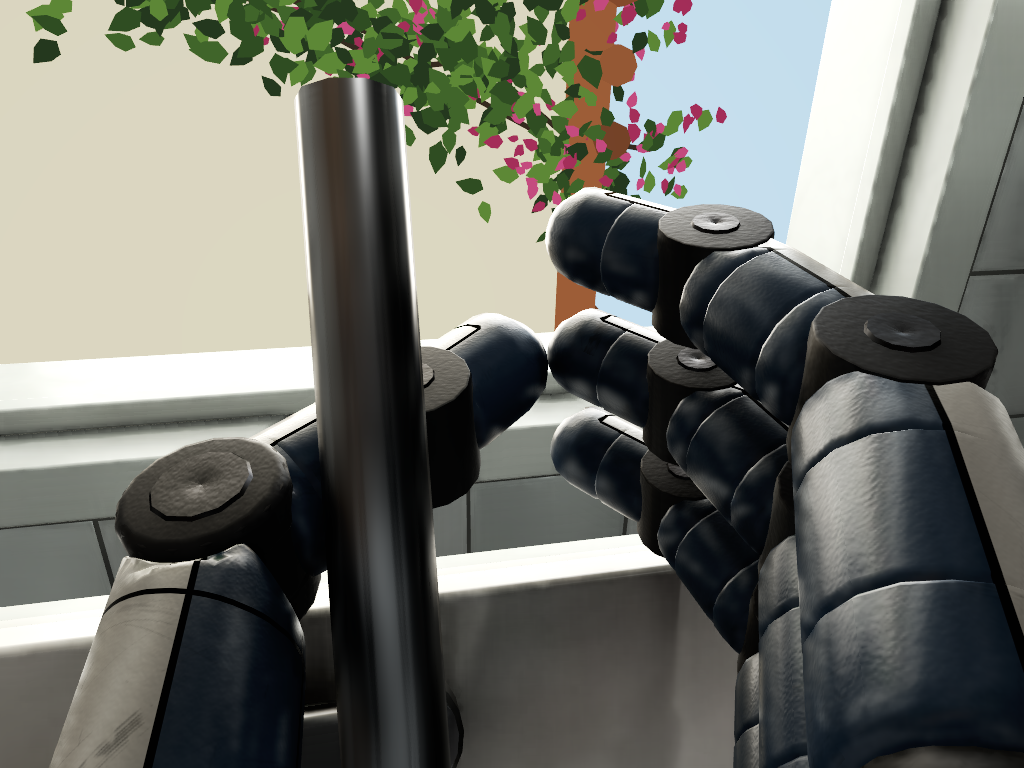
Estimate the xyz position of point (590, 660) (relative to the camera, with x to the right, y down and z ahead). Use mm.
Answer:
(15, 54, 141)

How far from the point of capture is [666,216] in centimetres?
10.5

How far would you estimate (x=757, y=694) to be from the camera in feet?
0.31

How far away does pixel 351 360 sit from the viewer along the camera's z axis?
0.09m

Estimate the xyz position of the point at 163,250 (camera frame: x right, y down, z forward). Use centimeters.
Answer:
(-66.6, -25.5, 136.8)

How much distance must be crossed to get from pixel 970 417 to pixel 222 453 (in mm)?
87

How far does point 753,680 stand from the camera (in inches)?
3.82

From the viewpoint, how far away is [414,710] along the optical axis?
0.288ft

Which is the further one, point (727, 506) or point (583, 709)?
point (583, 709)

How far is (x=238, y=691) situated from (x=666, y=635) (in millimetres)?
95

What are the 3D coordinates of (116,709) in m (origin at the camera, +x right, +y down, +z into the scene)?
(-0.037, 0.030, 0.067)

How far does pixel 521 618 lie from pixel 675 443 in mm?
52

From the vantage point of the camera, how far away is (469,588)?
0.14 m

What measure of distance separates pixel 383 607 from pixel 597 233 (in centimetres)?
6.2

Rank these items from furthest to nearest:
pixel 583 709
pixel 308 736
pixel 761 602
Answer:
pixel 583 709 > pixel 308 736 > pixel 761 602

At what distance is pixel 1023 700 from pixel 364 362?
0.07m

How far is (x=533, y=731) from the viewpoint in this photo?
13.8cm

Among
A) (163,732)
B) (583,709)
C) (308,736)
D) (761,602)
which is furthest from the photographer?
(583,709)

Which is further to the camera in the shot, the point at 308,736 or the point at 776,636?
the point at 308,736

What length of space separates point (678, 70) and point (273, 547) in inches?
81.02

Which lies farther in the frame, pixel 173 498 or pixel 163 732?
pixel 173 498

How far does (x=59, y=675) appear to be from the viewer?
12.3 cm

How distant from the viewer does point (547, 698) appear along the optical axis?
13.9 centimetres
